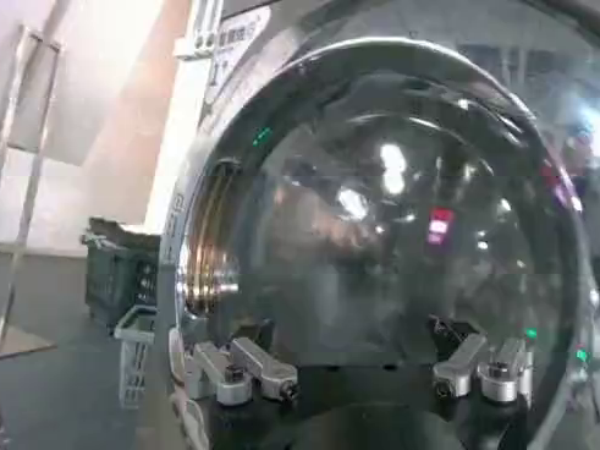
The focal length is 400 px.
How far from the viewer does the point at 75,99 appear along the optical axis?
153.1 cm

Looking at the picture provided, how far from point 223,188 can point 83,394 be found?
97.3 centimetres

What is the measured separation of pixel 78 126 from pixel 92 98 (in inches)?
4.71

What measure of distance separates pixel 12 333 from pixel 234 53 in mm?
1463

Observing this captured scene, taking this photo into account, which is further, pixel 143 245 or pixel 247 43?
pixel 143 245

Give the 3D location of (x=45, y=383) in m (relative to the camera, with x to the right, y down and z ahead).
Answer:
(-0.714, 0.446, 1.170)

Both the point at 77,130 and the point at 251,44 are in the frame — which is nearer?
the point at 251,44

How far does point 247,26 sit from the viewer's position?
0.53 metres

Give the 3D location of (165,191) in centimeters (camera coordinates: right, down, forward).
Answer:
(-71.1, -17.8, 219.5)

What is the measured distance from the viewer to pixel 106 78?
161.2 cm

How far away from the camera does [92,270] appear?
1761 mm

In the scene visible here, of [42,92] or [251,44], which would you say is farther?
[42,92]

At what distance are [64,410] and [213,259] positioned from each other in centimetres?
86.4

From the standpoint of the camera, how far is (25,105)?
4.582 feet

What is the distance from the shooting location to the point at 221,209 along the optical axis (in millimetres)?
479

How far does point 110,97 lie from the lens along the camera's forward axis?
165.0 cm

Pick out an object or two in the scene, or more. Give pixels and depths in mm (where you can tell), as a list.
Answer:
- dryer door (380, 208)
- basket (136, 354): 1098 mm

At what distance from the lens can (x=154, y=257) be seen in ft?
5.24
